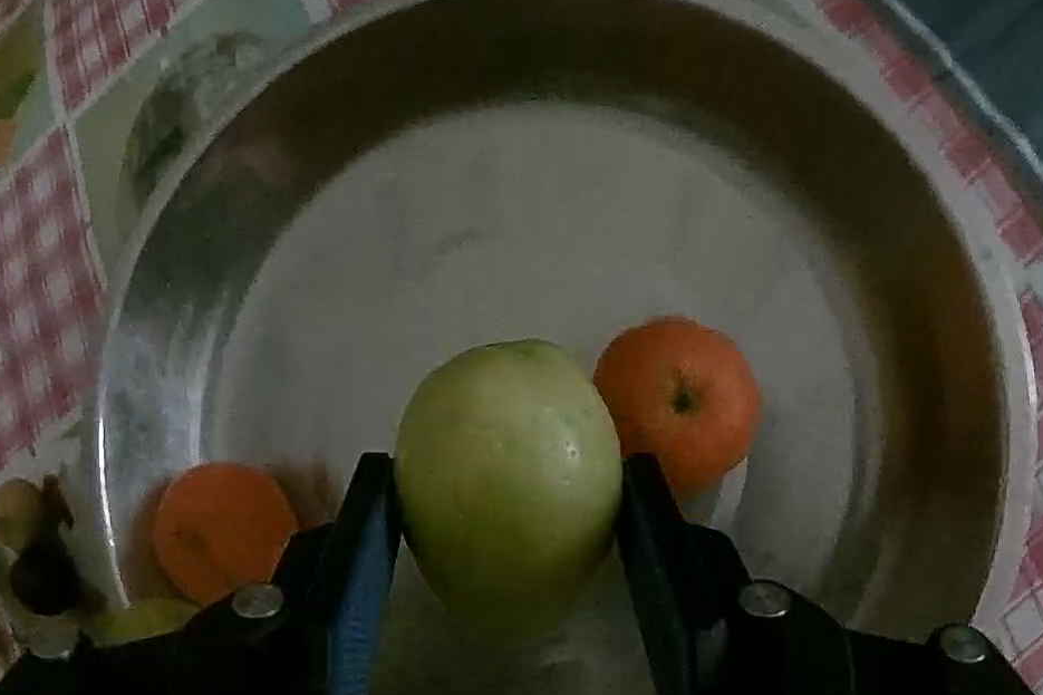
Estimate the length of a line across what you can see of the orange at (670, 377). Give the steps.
Real span: about 3.6 cm
Opposite edges: (644, 323), (720, 477)
Apparent span = sqrt((720 - 644)^2 + (477 - 323)^2) = 172 px
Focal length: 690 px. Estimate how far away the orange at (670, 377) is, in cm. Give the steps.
Depth = focal length * real span / apparent span = 690 * 3.6 / 172 = 14.4 cm
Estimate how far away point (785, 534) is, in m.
0.146
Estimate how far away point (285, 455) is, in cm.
18.7
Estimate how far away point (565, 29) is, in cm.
17.0
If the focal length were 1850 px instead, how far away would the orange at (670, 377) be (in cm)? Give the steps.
Depth = focal length * real span / apparent span = 1850 * 3.6 / 172 = 38.7 cm
